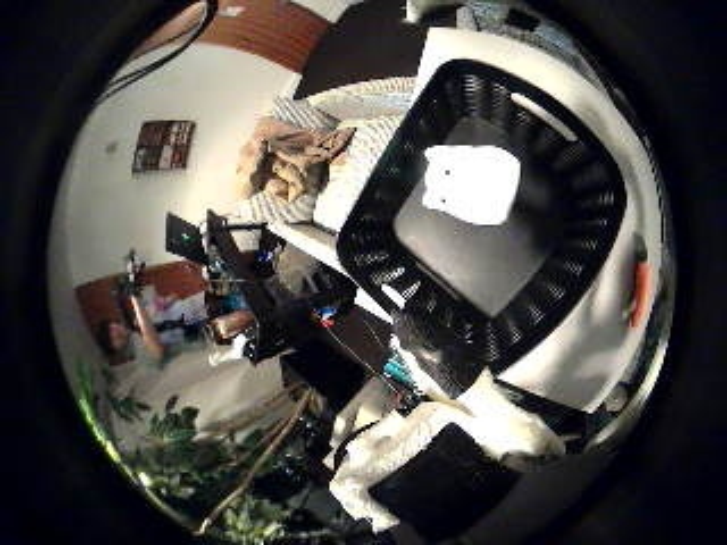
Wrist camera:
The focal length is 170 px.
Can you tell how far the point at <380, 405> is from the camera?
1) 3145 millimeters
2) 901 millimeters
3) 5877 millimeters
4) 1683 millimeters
2
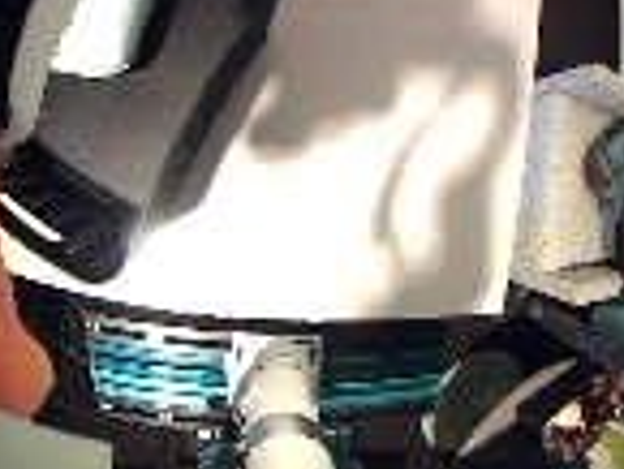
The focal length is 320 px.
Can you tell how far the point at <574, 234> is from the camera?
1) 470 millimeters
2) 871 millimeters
2
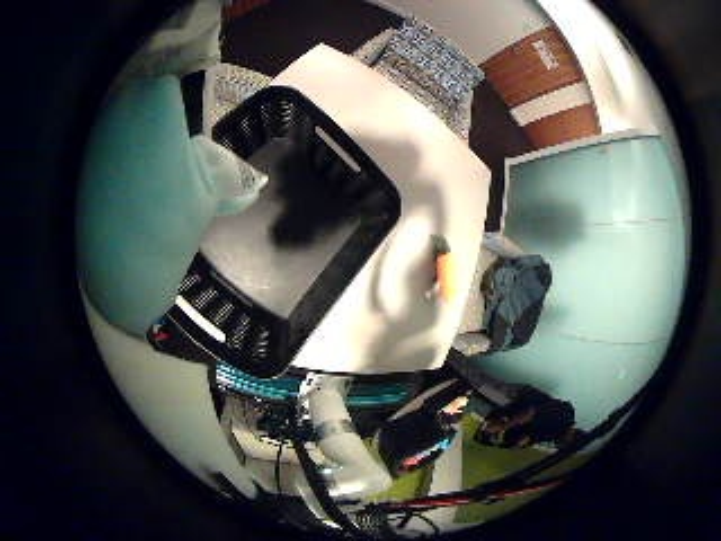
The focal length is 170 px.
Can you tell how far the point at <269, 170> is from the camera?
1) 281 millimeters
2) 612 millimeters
1
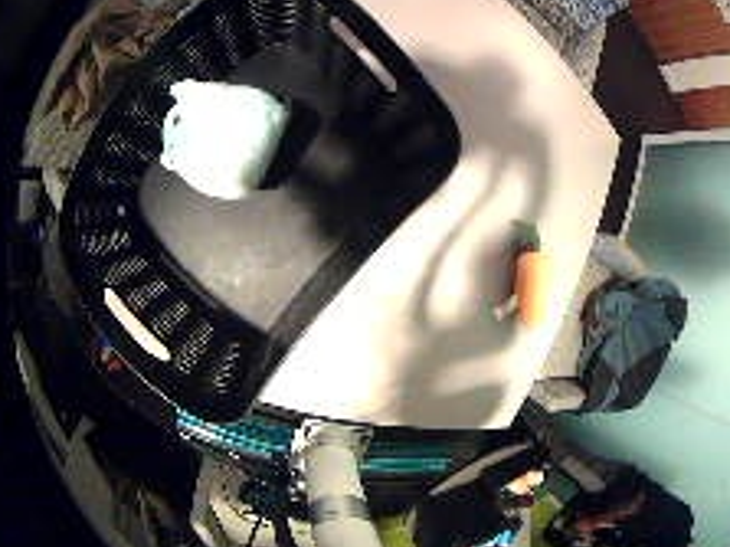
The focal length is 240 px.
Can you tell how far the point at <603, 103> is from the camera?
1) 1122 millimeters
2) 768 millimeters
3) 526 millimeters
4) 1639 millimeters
1
